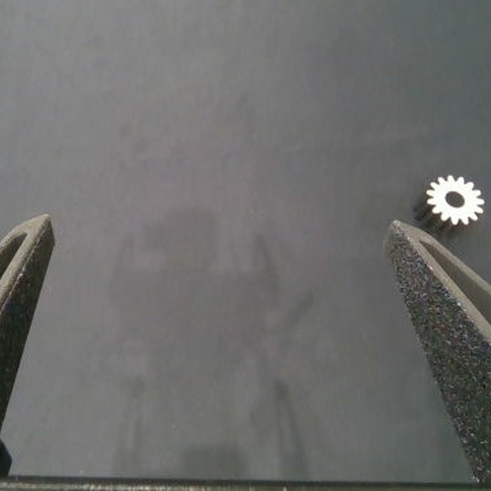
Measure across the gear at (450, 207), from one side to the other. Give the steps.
Actual size ≈ 4.2 cm
Edge pixels: (450, 176), (450, 227)
Size in the image = 227 - 176 = 51 px
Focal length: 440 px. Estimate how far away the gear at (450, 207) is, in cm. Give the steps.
Depth = focal length * actual size / size in the image = 440 * 4.2 / 51 = 36.2 cm
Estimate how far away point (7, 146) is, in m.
0.408
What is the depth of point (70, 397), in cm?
32.6
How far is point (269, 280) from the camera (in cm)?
35.2
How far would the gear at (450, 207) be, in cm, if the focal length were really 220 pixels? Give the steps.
Depth = focal length * actual size / size in the image = 220 * 4.2 / 51 = 18.1 cm
